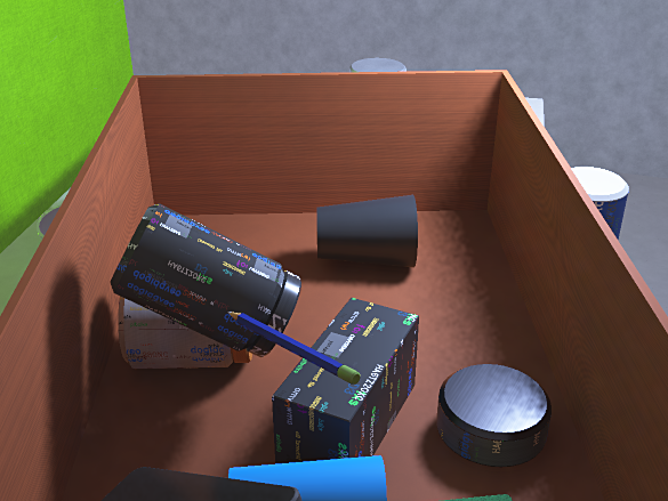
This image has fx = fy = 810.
Input: Tell me how far into the scene the can at [493, 415] sits, measured from the camera. Measure in centimeters. No need to be exact.
Output: 60cm
Input: Given 90cm, is the spot at pixel [579, 220] nearer the camera than that?
Output: yes
Input: What's the distance from my viewpoint to the box at [338, 406]? Measure in centimeters. No need to be exact.
Output: 55cm
Input: Which is further off, the cup at [370, 232] or the jar at [204, 280]?
Output: the cup
Input: what is distance of the spot at pixel [392, 83] to the camera
Measure in centimeters. No need to be exact.
Output: 86cm
